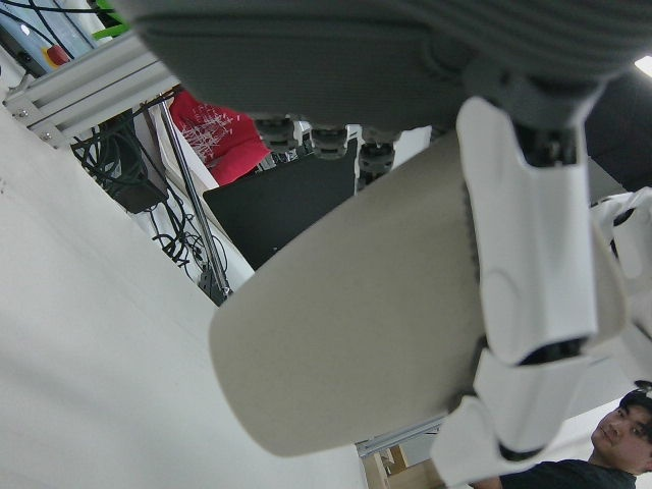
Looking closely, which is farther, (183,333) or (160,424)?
(183,333)

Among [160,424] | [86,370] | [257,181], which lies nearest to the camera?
[86,370]

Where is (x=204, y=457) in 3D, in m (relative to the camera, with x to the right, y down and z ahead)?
(-0.146, 0.256, 0.558)

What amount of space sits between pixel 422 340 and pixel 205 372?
59.8cm

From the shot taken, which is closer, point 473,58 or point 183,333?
point 473,58

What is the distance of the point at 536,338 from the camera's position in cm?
7.5

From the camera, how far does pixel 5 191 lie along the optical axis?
427 mm

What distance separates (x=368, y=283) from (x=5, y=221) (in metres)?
0.420

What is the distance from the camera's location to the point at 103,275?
20.38 inches

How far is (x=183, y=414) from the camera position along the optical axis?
0.557 m

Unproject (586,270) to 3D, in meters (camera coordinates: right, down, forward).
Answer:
(0.041, 0.004, 0.075)

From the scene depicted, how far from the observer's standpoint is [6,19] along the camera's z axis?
645mm

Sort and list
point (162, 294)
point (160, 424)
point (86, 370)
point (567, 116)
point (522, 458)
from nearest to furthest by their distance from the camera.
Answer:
point (567, 116)
point (522, 458)
point (86, 370)
point (160, 424)
point (162, 294)

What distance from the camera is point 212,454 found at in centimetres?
57.9

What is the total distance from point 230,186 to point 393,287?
78.0 centimetres

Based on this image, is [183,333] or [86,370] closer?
[86,370]

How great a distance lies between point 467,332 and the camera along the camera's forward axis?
0.106m

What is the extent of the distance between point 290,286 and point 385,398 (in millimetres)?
36

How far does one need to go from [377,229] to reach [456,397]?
0.044 m

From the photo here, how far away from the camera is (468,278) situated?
104mm

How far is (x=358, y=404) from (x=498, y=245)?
6.0cm

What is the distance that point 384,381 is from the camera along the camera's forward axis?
11.3 centimetres

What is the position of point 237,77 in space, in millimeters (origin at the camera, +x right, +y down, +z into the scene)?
(-16, -29, 82)
